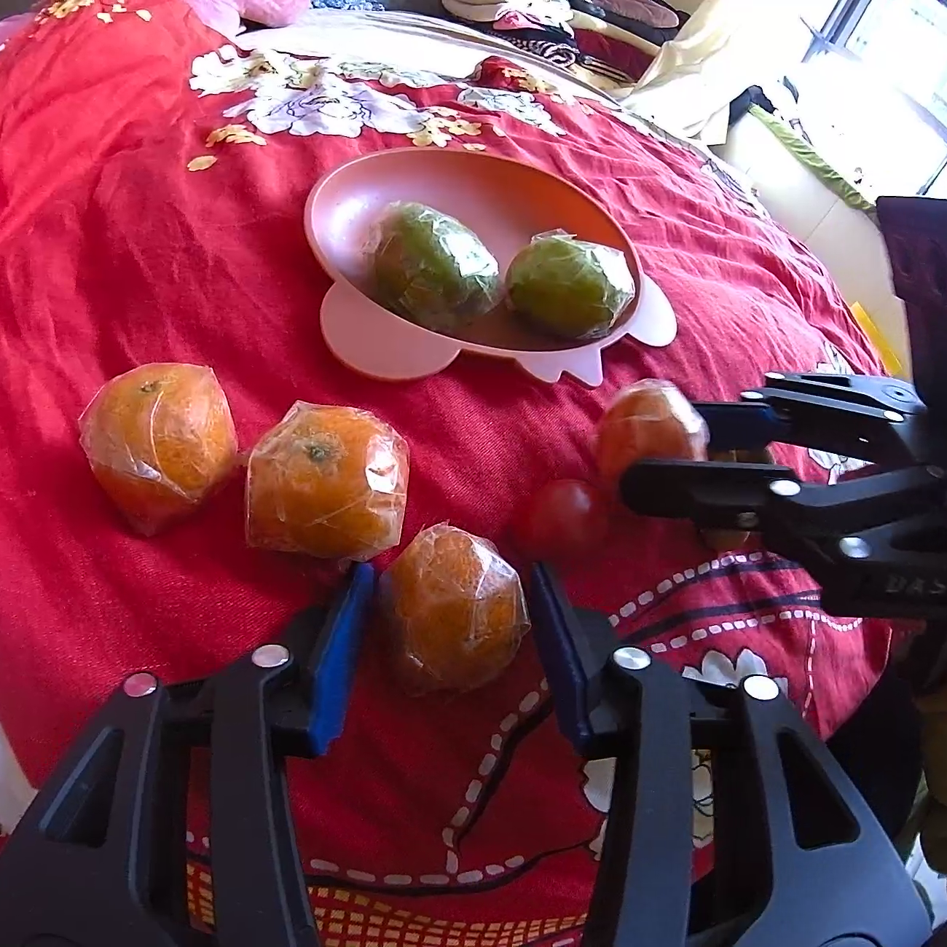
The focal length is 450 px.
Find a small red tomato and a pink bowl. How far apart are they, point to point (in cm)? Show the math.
Small red tomato: pixel (564, 521), depth ≈ 12.7 cm
Pink bowl: pixel (507, 202), depth ≈ 20.3 cm
Offset in the image plane ≈ 15.3 cm
Depth offset = 20.3 − 12.7 = 7.6 cm
Total distance = √(offset in the image plane² + depth offset²) = √(15.3² + 7.6²) = 17.1 cm
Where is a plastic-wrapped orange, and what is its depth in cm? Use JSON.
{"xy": [159, 442], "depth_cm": 8.7}
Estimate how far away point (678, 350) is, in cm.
18.6
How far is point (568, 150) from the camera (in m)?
0.278
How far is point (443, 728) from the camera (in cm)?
9.8
